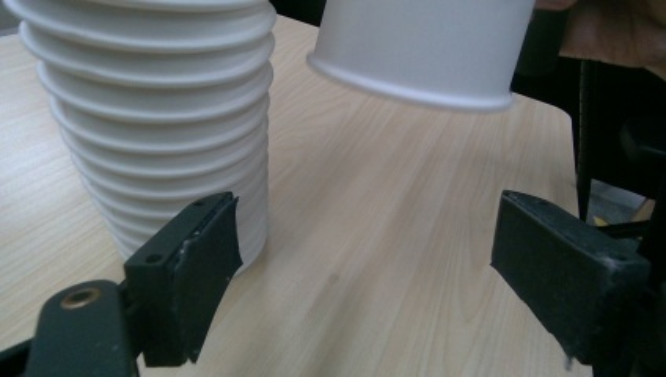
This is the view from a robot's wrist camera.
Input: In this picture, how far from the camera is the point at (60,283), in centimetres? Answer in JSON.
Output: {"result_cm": 18}
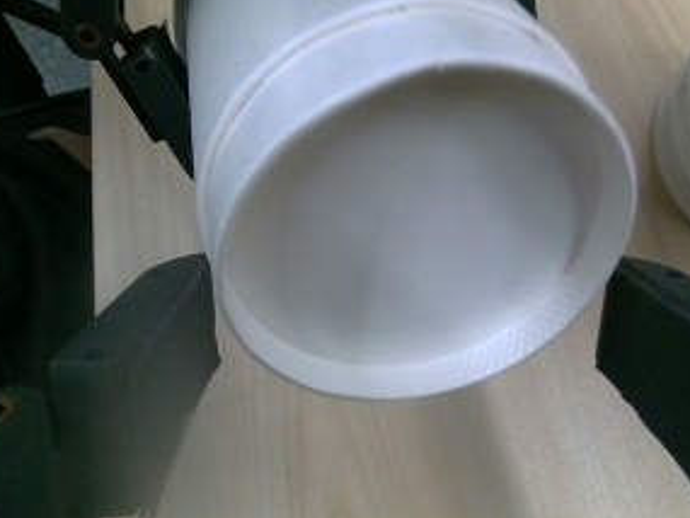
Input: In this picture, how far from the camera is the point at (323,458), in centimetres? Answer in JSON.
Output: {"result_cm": 16}
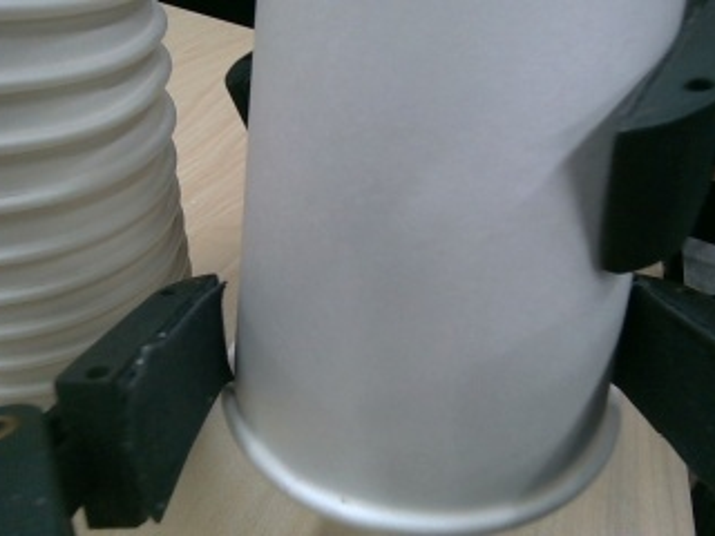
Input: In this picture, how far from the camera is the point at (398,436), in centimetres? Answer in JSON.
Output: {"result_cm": 7}
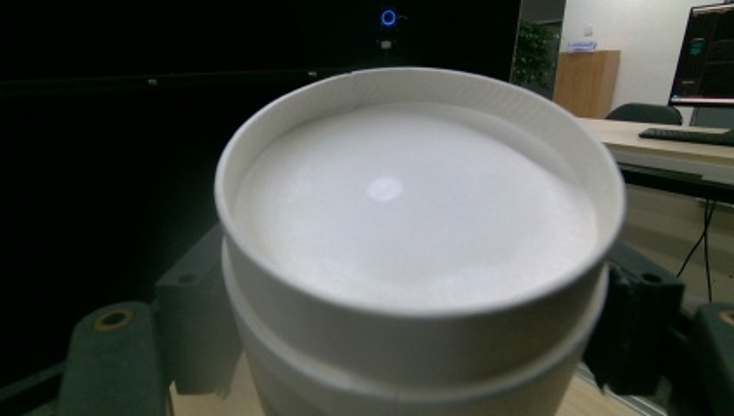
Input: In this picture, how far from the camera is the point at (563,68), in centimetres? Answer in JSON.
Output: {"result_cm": 382}
